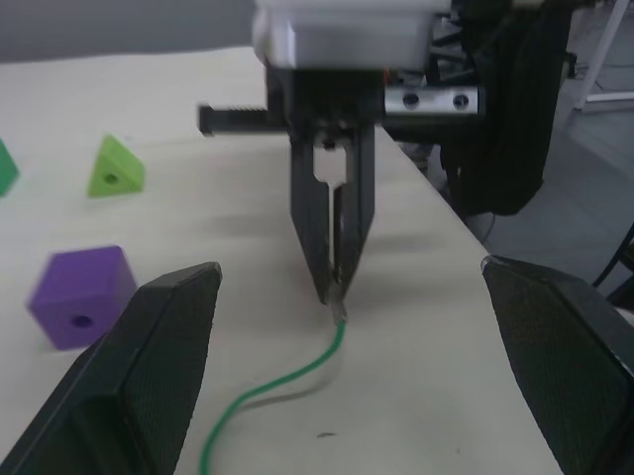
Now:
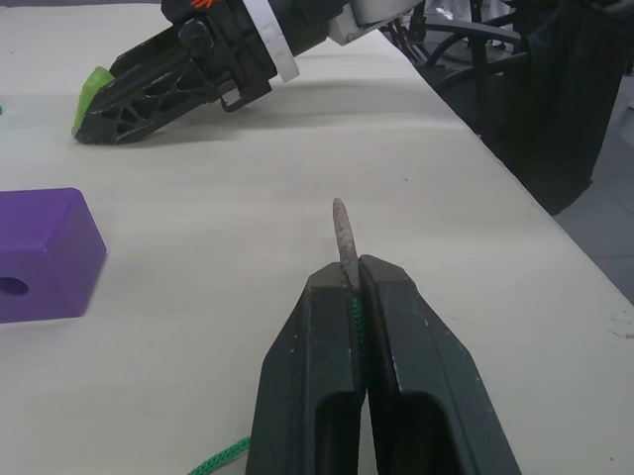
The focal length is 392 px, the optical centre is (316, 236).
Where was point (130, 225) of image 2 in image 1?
[151, 266]
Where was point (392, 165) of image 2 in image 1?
hidden
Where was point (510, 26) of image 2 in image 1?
[459, 46]
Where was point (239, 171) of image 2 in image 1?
[230, 215]
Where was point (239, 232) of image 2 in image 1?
[237, 265]
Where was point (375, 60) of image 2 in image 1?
hidden
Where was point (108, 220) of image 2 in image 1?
[132, 264]
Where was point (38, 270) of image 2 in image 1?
[100, 309]
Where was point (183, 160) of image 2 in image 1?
[184, 208]
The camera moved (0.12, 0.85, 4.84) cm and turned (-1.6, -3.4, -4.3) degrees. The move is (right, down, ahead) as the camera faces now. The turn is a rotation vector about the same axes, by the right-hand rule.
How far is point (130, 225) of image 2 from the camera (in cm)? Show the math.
Same point in image 1: (151, 266)
Lens distortion: small
With the camera's turn undone = (151, 266) rotated by (1.6, 3.4, 4.3) degrees = (177, 243)
Disparity in x = 177 - 130 = 47 px
Pixels from centre = 177 - 316 = -139 px
Depth = (focal length * move right - pixels from centre * move ahead) / disparity = (392 * 0.12 - (-139) * 4.84) / 47 = (47.04 - (-672.76)) / 47 = 719.8 / 47 = 15.3 cm
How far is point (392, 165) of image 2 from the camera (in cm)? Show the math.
Same point in image 1: hidden, so can't triangulate
Depth ~ 19.4 cm
